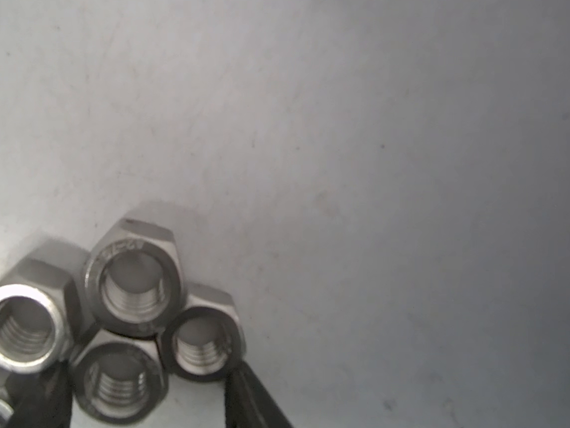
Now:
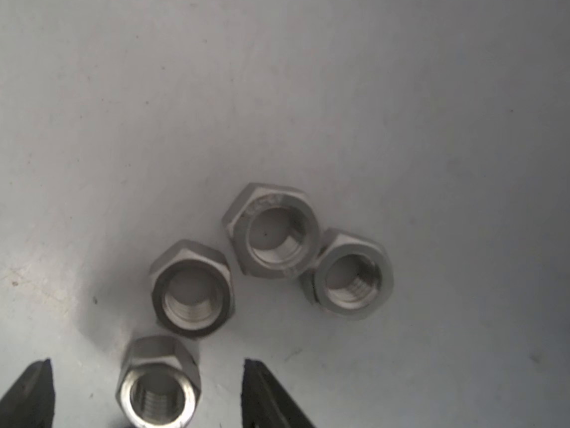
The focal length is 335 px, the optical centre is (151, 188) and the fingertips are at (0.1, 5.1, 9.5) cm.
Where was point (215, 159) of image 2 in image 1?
[67, 170]
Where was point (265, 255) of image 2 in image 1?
[122, 299]
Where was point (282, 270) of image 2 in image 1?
[137, 323]
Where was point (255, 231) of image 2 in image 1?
[113, 269]
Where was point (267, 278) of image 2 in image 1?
[115, 325]
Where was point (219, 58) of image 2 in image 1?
[74, 50]
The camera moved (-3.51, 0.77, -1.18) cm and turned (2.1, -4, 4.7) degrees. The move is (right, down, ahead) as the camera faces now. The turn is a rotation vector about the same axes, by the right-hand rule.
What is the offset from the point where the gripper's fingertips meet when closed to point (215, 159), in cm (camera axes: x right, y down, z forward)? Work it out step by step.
Same point in image 1: (67, 170)
Lens distortion: small
With the camera's turn undone = (67, 170) rotated by (-2.1, 4, -4.7) degrees = (91, 188)
Parallax in x = 91 - 215 = -124 px
Pixels from centre = 91 - 151 = -60 px
Depth = (focal length · move right - pixels from centre · move ahead) / parallax = (335 · (-3.51) - (-60) · (-1.18)) / (-124) = (-1175.85 - 70.8) / (-124) = -1246.65 / (-124) = 10.1 cm
Right of the camera = (x - centre x) · depth / focal length = (215 - 151) · 10.1 / 335 = 1.9 cm
Down from the camera = (y - centre y) · depth / focal length = (159 - 188) · 10.1 / 335 = -0.9 cm
From the fingertips = (right, down, depth) - fingertips = (1.9, -0.9, 10.1) - (0.1, 5.1, 9.5) = (1.8, -6.0, 0.6) cm
Would the fingertips close on that exact spot? no
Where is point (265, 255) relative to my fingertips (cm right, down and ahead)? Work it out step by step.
Same point in image 1: (122, 299)
Lens distortion: small
With the camera's turn undone = (122, 299) rotated by (-2.1, 4, -4.7) degrees = (155, 314)
Parallax in x = 155 - 265 = -110 px
Pixels from centre = 155 - 151 = 4 px
Depth = (focal length · move right - pixels from centre · move ahead) / parallax = (335 · (-3.51) - 4 · (-1.18)) / (-110) = (-1175.85 - (-4.72)) / (-110) = -1171.13 / (-110) = 10.6 cm
Right of the camera ≈ 3.7 cm
Down from the camera ≈ 2.0 cm
From the fingertips = (right, down, depth) - fingertips = (3.7, 2.0, 10.6) - (0.1, 5.1, 9.5) = (3.6, -3.1, 1.1) cm
Would the fingertips close on that exact spot? no
